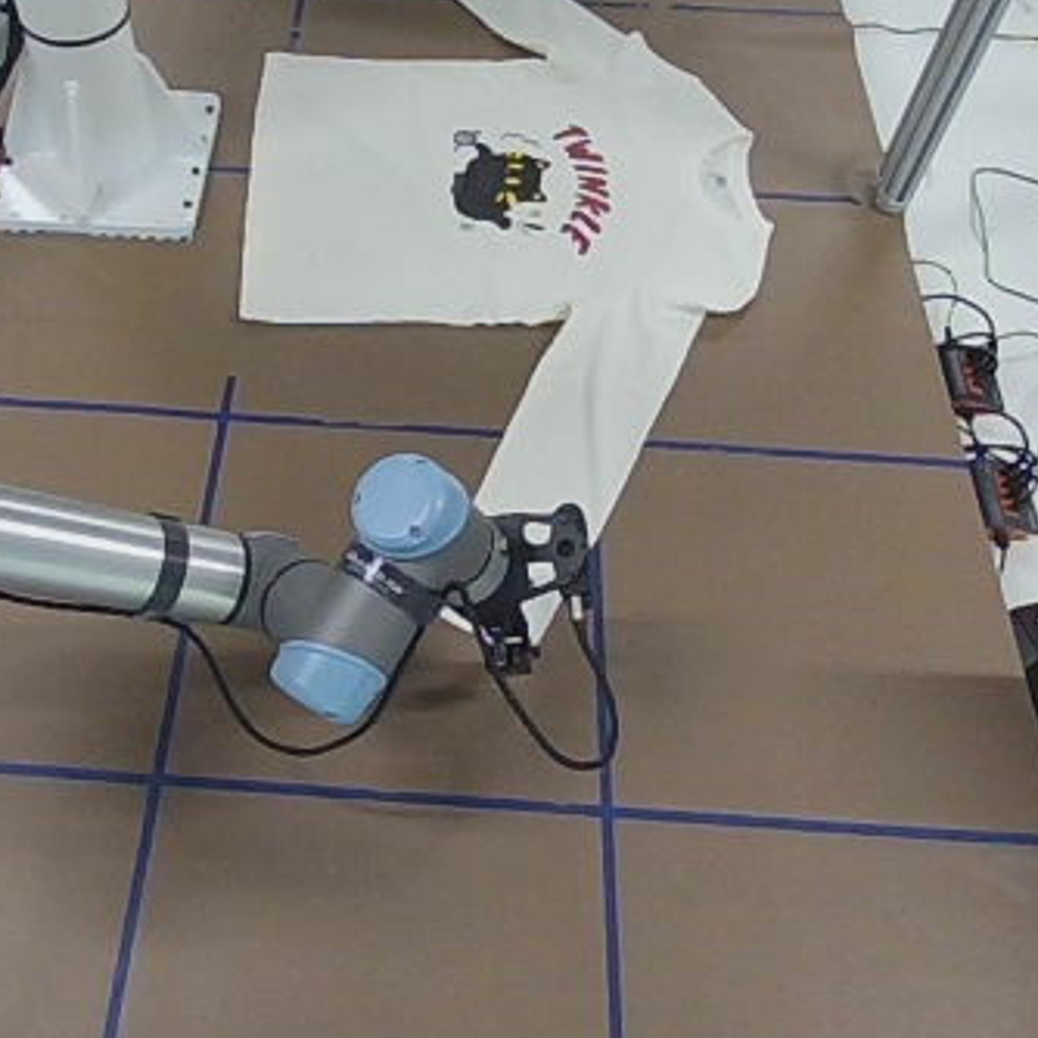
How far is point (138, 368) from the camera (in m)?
1.294
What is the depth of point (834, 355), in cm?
130.9
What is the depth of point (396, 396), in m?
1.270
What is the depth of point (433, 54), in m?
1.628
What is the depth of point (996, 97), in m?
1.741
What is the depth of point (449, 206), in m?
1.444
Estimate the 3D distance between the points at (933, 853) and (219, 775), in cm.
62.4
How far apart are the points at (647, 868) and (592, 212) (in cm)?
80.6
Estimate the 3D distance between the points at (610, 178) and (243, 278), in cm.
48.9
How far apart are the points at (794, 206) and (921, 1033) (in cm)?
94.8
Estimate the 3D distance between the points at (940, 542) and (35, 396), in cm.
96.7
